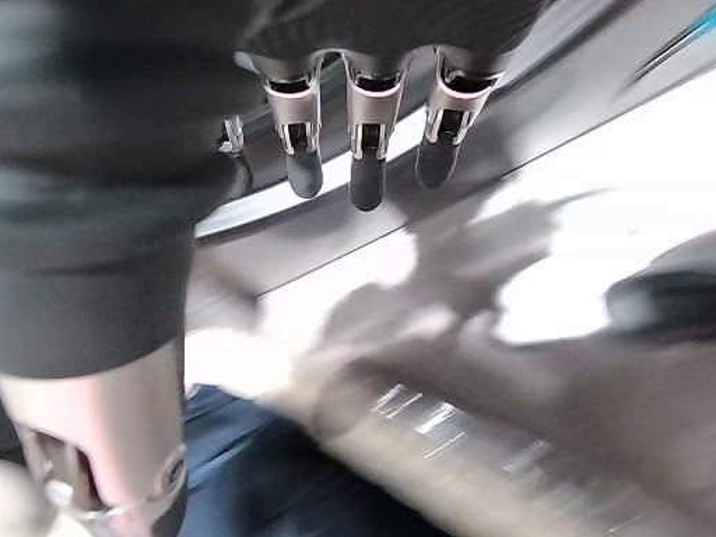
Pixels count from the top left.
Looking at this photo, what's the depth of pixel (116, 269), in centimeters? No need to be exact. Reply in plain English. Its depth is about 6 cm.
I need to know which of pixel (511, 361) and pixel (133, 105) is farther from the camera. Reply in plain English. The farther one is pixel (511, 361).
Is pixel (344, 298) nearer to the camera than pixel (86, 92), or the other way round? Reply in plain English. Pixel (86, 92) sits closer.
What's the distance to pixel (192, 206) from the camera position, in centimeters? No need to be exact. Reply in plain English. Close to 6 cm.
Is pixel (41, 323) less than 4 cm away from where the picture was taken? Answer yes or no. no
